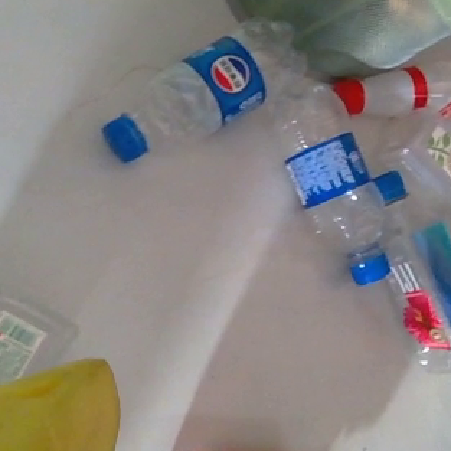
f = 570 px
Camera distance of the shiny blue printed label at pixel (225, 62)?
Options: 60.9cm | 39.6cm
39.6cm
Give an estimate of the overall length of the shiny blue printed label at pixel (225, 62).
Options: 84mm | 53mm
53mm
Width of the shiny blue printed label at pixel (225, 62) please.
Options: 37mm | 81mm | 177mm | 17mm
37mm
